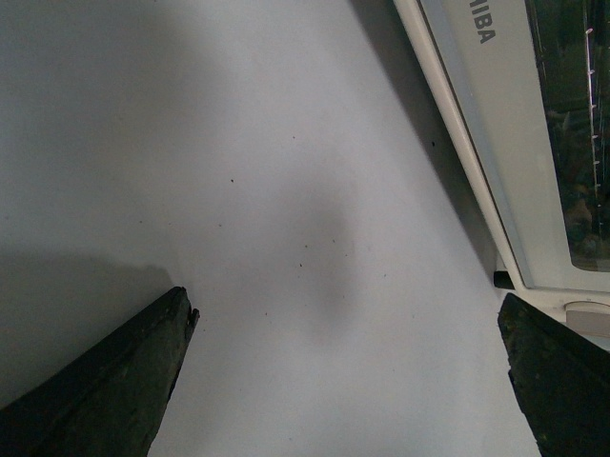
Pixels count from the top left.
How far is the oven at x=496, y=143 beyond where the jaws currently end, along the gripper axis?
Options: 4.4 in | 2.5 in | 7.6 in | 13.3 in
4.4 in

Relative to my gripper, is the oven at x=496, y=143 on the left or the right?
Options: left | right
right

